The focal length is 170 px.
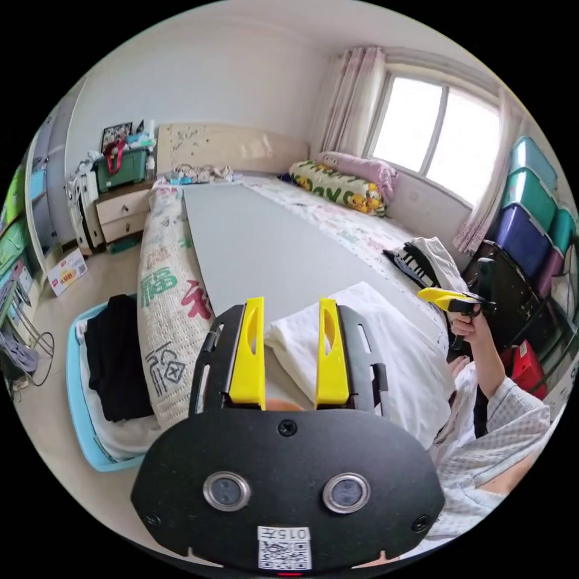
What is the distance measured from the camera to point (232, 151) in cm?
208.1

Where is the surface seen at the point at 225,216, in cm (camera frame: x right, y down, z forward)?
(-33.6, -41.2, 78.7)

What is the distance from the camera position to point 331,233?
2.950ft

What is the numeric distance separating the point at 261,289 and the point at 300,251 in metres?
0.271

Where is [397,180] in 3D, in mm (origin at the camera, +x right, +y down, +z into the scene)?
(1637, -1761, 1913)

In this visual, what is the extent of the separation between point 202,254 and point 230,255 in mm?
96

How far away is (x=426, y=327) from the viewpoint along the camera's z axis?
1.522ft

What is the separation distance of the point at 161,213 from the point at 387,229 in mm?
1922

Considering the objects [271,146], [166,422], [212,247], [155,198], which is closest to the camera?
[166,422]

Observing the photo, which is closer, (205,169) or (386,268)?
(386,268)

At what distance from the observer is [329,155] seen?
203.6cm

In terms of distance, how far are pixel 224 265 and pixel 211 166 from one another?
7.999ft

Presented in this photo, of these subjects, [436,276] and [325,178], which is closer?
[436,276]

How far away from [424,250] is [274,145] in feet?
10.475

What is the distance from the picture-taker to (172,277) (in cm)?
42.6

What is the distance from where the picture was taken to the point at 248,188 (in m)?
1.511

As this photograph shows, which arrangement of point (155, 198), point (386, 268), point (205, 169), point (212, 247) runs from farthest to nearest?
point (205, 169), point (155, 198), point (386, 268), point (212, 247)

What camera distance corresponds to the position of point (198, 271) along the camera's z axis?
46.3cm

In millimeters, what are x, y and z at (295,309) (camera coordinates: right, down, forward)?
(13, 33, 409)

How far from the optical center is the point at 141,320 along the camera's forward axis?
1.057 ft

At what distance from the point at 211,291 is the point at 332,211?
134.5 cm

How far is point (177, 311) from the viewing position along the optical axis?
34.5 cm

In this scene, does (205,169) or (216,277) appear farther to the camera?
(205,169)
